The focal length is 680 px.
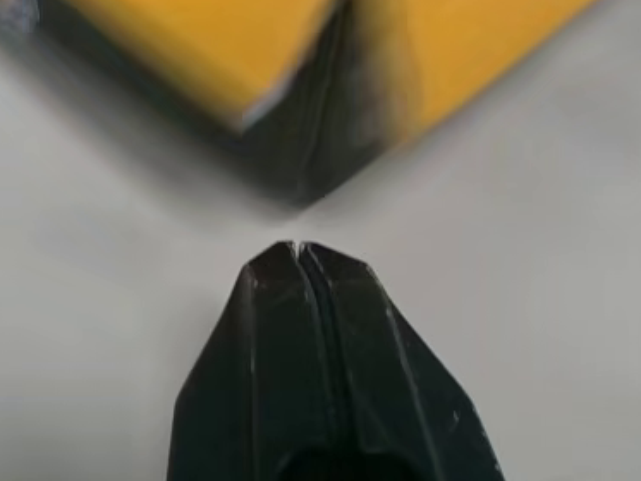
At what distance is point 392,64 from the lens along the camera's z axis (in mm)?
135

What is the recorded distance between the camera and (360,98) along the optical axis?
140mm

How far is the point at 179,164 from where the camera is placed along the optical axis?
16.0 cm

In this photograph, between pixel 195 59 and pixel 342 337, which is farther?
pixel 195 59

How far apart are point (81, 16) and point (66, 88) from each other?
26 millimetres

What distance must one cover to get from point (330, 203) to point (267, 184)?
0.051 ft

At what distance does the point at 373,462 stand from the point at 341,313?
1.8cm

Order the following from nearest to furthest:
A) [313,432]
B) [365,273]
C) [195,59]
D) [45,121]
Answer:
[313,432]
[365,273]
[195,59]
[45,121]

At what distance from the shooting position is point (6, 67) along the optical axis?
17.6cm

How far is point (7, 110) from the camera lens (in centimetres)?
16.5

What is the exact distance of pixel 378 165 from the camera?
0.555 ft

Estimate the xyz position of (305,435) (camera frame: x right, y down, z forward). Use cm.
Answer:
(-0.1, 1.7, 6.1)

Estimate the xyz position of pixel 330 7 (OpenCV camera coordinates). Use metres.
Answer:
(0.002, -0.043, 0.123)

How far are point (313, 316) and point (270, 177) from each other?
0.292ft

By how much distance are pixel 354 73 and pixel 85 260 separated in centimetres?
6.7

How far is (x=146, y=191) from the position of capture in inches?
6.01

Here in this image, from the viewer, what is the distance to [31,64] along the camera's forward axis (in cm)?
17.8

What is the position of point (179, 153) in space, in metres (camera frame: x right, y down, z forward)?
(-0.034, -0.021, 0.162)

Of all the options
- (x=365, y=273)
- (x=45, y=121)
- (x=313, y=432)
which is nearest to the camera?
(x=313, y=432)

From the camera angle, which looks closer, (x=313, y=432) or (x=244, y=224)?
(x=313, y=432)

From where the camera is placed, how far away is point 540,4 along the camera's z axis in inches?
6.62
